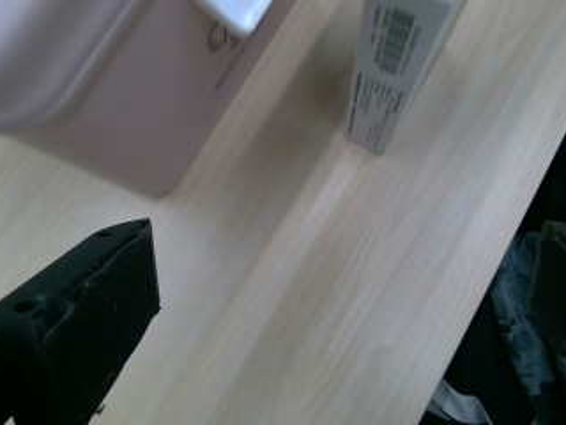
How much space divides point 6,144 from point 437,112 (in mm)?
294

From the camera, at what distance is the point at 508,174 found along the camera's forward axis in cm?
24.2

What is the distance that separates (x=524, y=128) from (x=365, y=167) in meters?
0.111

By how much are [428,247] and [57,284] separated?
215 mm

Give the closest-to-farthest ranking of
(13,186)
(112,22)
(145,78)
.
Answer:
(112,22) → (145,78) → (13,186)

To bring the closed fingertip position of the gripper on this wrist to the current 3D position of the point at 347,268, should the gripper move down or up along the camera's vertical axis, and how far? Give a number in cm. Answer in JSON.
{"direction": "down", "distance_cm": 2.7}

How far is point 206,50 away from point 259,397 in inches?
7.76

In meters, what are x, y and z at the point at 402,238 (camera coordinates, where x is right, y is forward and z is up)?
(0.076, 0.239, -0.016)

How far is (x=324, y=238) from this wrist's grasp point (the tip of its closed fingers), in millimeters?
131

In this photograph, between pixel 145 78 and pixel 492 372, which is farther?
pixel 492 372

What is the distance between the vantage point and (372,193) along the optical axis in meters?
0.246

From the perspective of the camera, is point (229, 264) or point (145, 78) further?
point (229, 264)

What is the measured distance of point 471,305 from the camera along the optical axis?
0.229 meters

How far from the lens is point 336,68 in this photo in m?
0.263

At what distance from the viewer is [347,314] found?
0.767ft

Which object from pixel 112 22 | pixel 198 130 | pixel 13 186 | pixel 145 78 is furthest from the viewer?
pixel 13 186

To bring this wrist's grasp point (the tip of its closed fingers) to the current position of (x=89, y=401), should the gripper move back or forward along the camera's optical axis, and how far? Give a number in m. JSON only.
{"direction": "back", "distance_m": 0.043}

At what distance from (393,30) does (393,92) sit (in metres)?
0.038

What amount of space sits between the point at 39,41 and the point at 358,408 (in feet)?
0.753

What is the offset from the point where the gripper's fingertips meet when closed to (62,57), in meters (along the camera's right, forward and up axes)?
(-0.087, 0.014, 0.057)

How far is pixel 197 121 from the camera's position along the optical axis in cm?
23.2

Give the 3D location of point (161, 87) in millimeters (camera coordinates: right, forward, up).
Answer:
(-56, 183, 58)

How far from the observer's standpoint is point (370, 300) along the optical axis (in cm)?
23.4

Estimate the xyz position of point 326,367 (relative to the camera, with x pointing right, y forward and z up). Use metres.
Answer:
(0.026, 0.229, -0.093)

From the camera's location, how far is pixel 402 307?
232 millimetres

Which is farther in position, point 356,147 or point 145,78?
point 356,147

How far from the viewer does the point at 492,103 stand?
251 mm
